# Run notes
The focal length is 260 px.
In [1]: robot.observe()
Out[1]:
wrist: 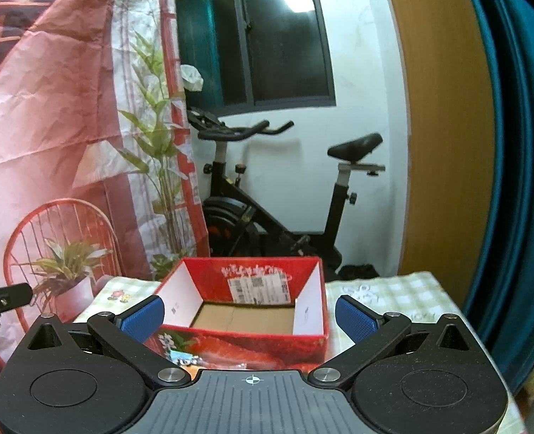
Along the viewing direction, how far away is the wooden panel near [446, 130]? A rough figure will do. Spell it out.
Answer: Six hundred nine millimetres.
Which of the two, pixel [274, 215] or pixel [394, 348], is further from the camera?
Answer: Pixel [274, 215].
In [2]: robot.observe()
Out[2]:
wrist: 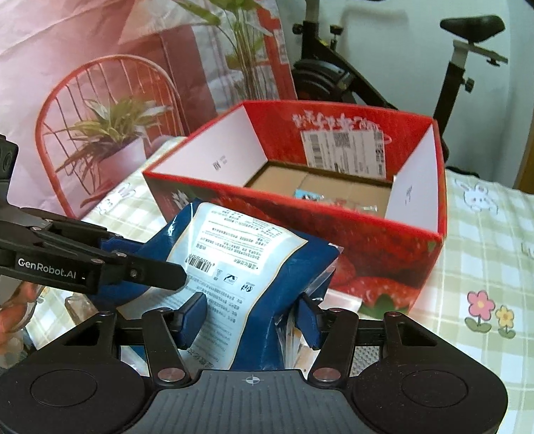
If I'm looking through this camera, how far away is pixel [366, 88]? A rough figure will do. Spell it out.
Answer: Nine hundred nine millimetres.
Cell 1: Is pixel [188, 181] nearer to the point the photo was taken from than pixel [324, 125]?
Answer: Yep.
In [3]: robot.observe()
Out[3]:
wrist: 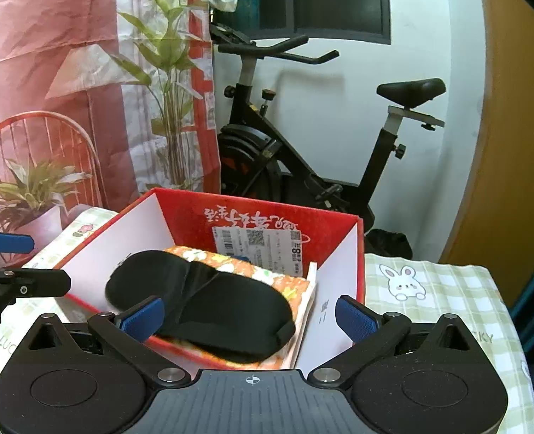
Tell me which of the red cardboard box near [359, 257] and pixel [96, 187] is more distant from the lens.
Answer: Pixel [96, 187].
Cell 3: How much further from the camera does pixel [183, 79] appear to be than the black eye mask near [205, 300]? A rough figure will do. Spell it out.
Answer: Five hundred twenty-three millimetres.
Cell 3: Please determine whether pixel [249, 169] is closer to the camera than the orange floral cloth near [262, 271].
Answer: Nope.
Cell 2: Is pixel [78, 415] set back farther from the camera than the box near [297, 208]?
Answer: Nope.
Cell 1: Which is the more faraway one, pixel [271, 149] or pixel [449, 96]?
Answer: Pixel [271, 149].
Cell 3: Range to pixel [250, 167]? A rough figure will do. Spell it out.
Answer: One thousand one hundred ten millimetres.
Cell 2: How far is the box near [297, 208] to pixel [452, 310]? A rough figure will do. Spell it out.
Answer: Two hundred eleven millimetres.
